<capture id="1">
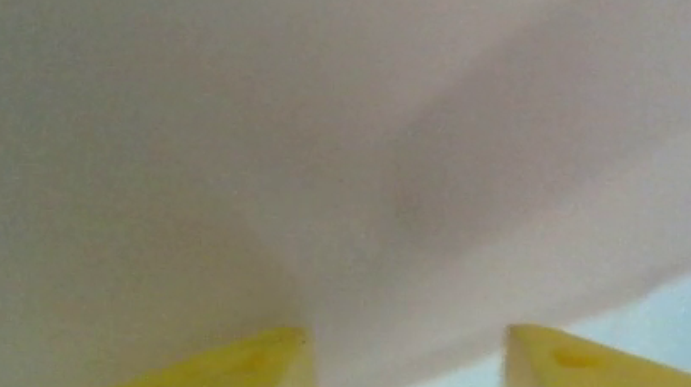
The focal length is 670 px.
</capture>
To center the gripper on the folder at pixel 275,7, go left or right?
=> left
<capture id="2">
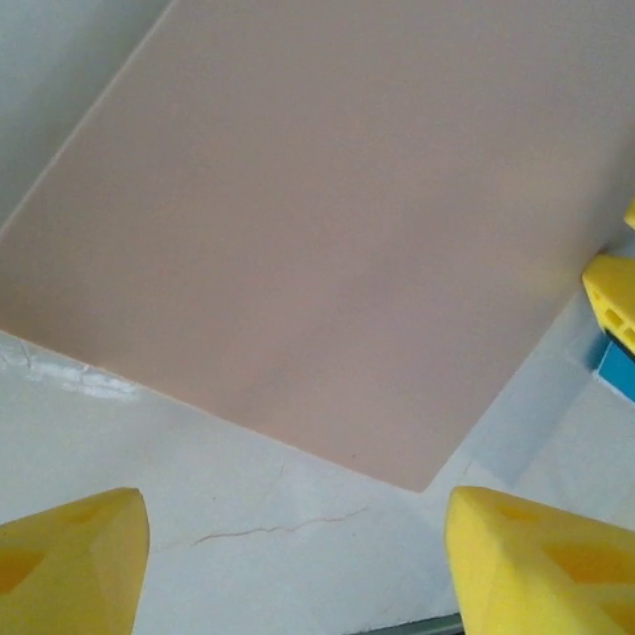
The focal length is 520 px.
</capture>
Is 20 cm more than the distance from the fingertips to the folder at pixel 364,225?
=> yes
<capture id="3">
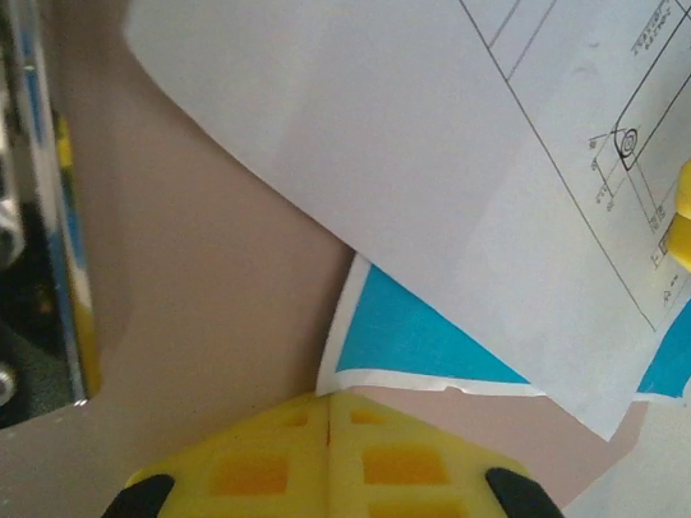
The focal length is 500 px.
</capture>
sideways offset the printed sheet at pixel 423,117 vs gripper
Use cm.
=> About 1.6 cm to the right, I think.
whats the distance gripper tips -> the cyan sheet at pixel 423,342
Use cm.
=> The fingertips are 2.6 cm from the cyan sheet at pixel 423,342.
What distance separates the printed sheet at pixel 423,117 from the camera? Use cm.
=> Estimated at 8.7 cm.
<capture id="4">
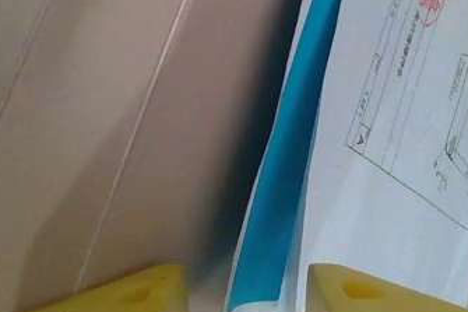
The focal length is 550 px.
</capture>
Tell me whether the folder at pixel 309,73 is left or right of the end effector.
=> My answer: right.
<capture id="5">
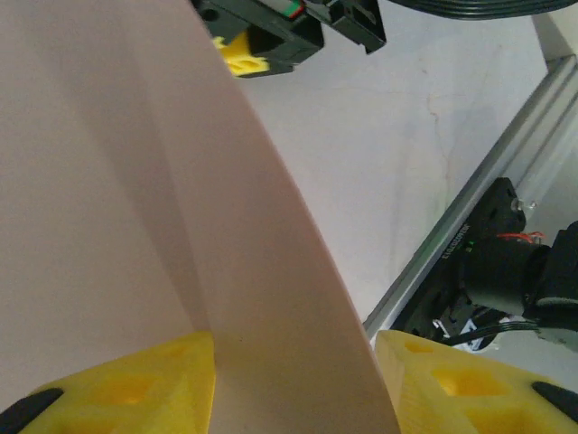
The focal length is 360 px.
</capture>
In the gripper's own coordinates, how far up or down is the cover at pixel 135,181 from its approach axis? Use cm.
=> Roughly 3.7 cm up.
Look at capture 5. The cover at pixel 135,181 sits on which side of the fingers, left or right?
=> I'd say left.
